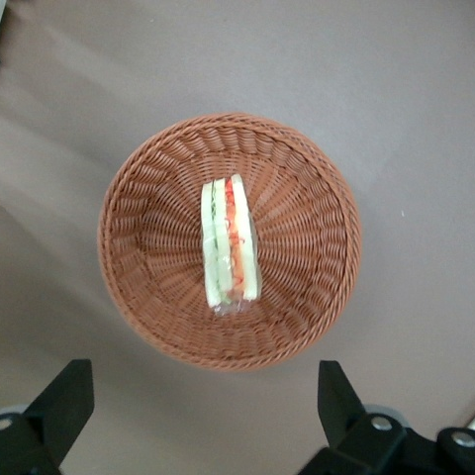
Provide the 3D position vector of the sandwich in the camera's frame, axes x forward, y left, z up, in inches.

(14.9, 0.2, 0.1)

